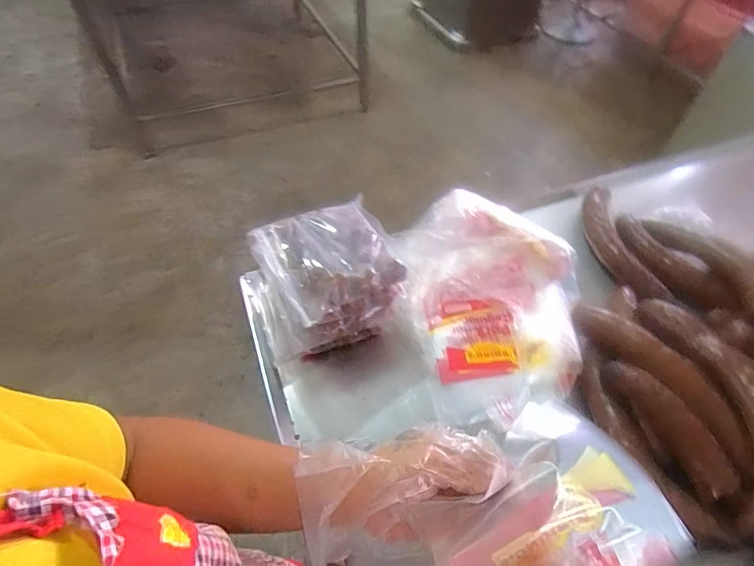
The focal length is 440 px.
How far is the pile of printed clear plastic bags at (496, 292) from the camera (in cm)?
55.8
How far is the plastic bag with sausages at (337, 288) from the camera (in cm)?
52.2
